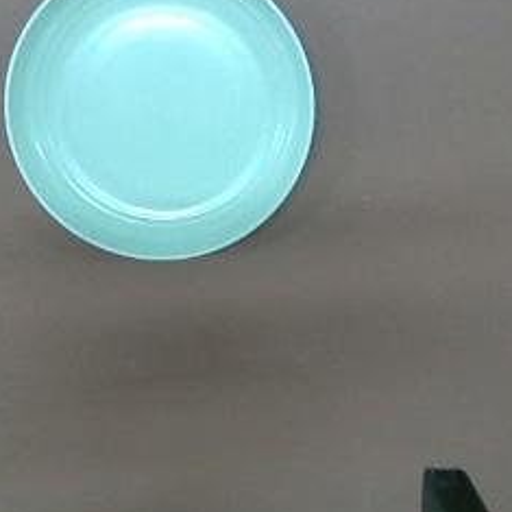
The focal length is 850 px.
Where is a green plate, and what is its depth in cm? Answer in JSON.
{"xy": [157, 88], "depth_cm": 55.3}
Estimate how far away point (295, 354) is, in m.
0.589
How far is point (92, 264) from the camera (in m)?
0.579
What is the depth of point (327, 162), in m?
0.567
